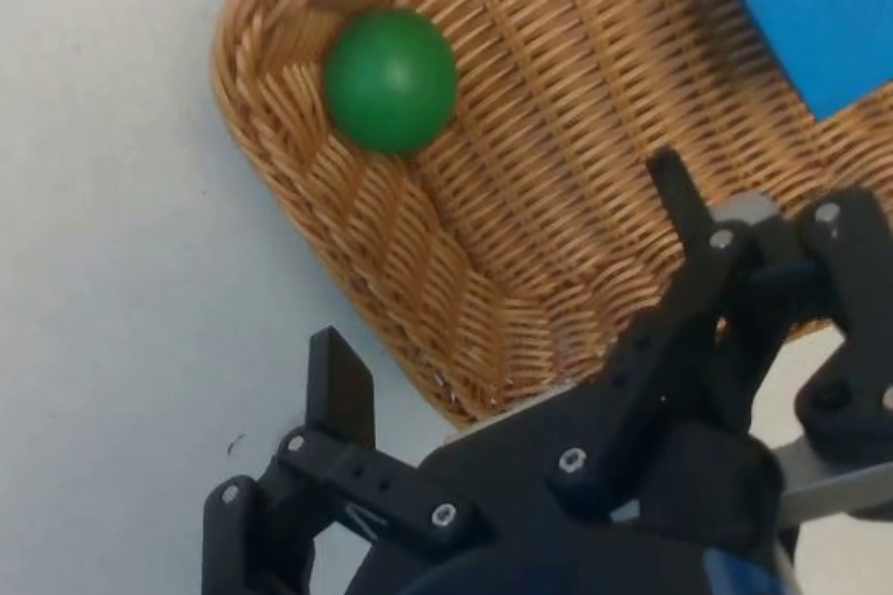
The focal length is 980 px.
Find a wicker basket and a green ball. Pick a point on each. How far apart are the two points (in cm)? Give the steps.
Wicker basket: pixel (540, 284), depth ≈ 38.7 cm
Green ball: pixel (389, 81), depth ≈ 31.3 cm
Offset across the image ≈ 8.2 cm
Depth offset = 38.7 - 31.3 = 7.4 cm
Straight-line distance = √(offset across the image² + depth offset²) = √(8.2² + 7.4²) = 11.0 cm
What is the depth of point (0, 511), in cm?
50.1
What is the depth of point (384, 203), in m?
0.346
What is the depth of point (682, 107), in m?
0.342
